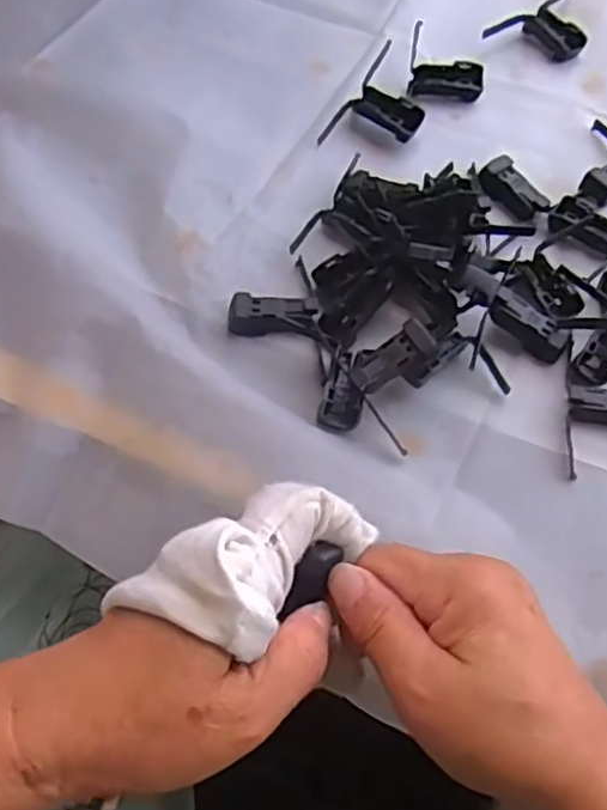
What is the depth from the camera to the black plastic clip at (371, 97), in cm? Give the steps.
Opposite edges: (391, 40), (318, 144)
Physical size across the line of sight: about 8.0 cm
Size in pixels = sqrt((391 - 318)^2 + (144 - 40)^2) = 127 px
Focal length: about 750 px
Distance = focal length * physical size / size in pixels = 750 * 8.0 / 127 = 47.2 cm
